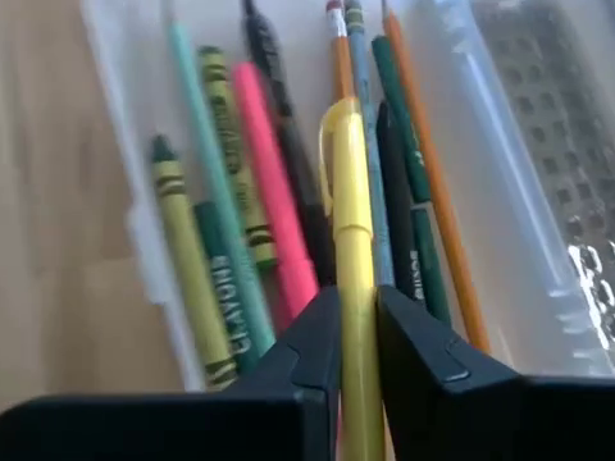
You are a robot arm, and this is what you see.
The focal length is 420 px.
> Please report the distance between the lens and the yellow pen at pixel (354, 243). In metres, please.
0.103
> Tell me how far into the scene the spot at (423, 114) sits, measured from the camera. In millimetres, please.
175
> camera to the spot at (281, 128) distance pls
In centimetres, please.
15.1
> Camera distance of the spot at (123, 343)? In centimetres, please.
12.7
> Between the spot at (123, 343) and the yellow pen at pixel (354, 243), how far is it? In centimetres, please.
7.8
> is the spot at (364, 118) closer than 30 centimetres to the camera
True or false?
True.
